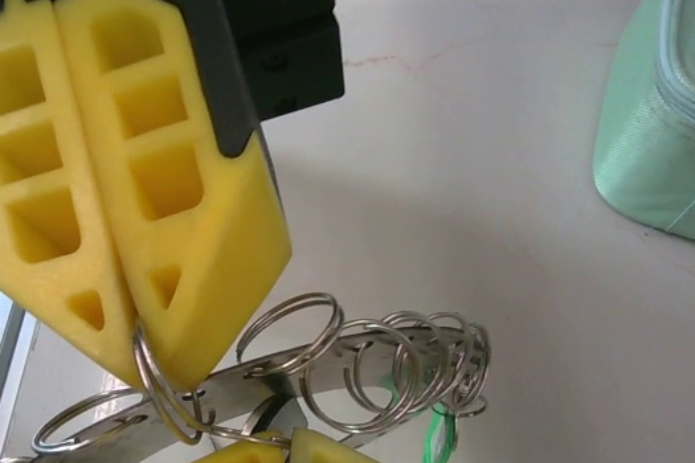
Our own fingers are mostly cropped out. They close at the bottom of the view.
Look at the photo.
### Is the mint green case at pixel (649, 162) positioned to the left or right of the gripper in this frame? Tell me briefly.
The mint green case? right.

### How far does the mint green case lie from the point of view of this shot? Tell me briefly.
Around 29.4 centimeters.

